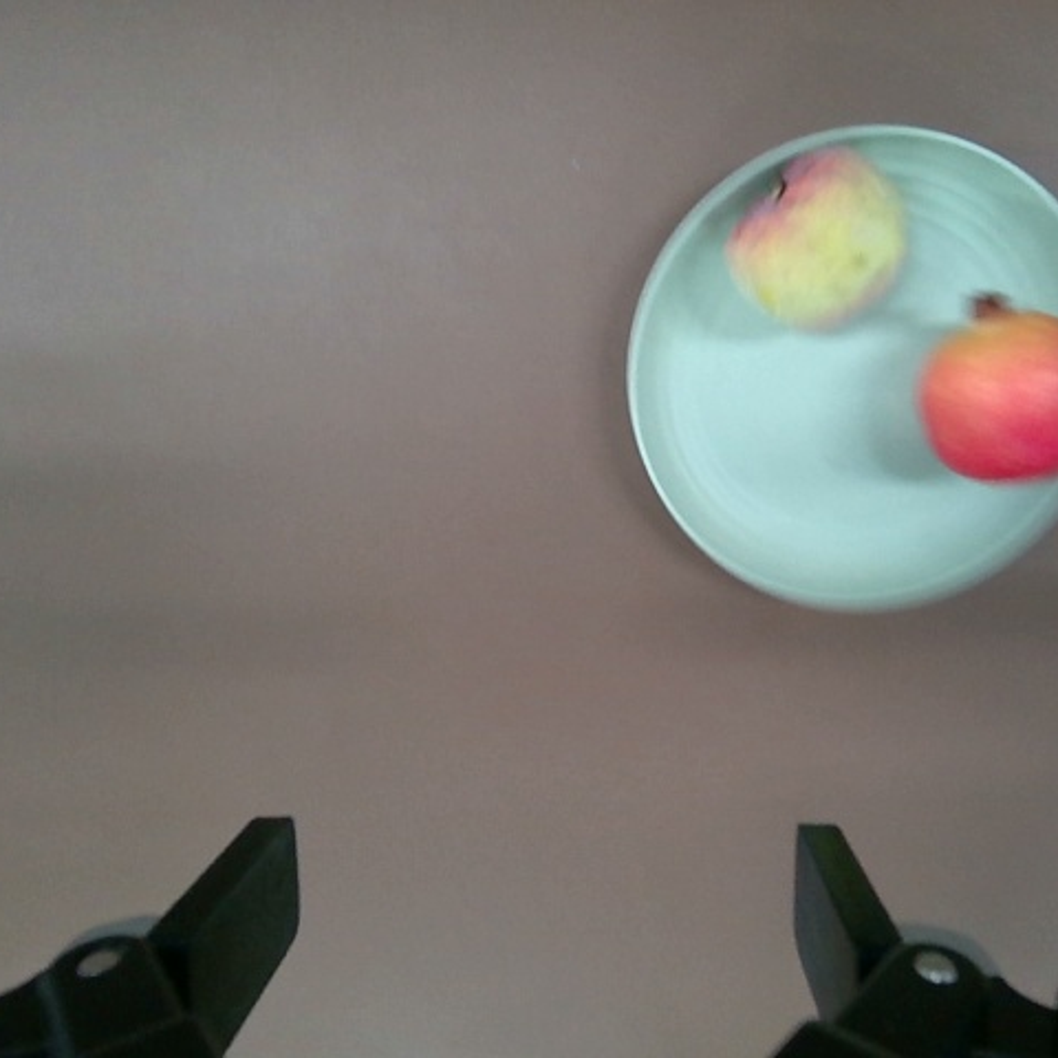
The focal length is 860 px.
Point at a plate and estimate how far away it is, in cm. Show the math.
Pixel: (787, 457)
Edge pixels: (872, 126), (872, 609)
Size in pixels = 609 - 126 = 483 px
True size: about 22.9 cm
Distance = focal length * true size / size in pixels = 860 * 22.9 / 483 = 40.8 cm
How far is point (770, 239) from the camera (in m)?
0.371
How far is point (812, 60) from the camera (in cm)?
38.9
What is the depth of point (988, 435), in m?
0.360
